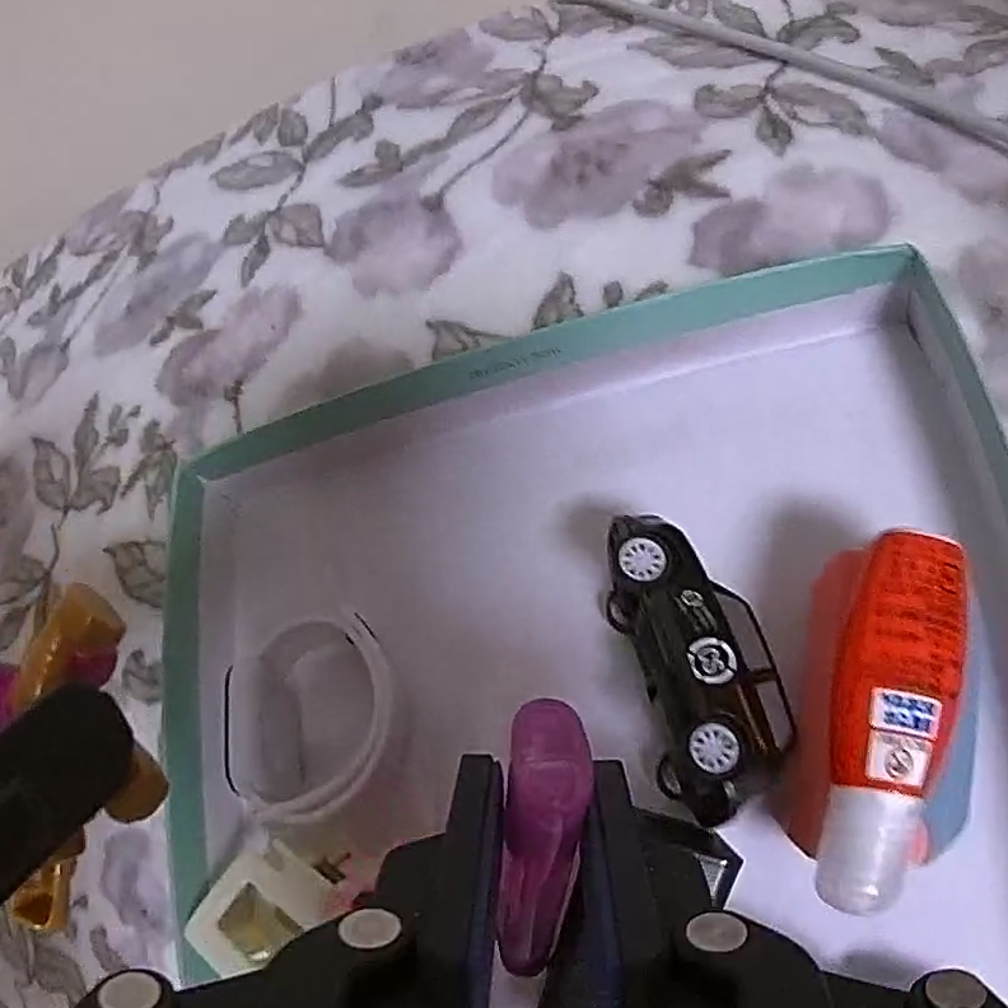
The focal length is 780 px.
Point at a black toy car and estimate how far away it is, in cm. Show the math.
Position in the image: (704, 652)
Edges: (655, 517), (741, 802)
Size in the image = √((741 − 655)² + (802 − 517)²) = 298 px
Real size ≈ 6.5 cm
Distance from the camera = focal length × real size ÷ size in the image = 780 × 6.5 ÷ 298 = 17.0 cm
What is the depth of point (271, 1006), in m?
0.065
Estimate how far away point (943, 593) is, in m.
0.141
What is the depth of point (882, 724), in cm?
13.6
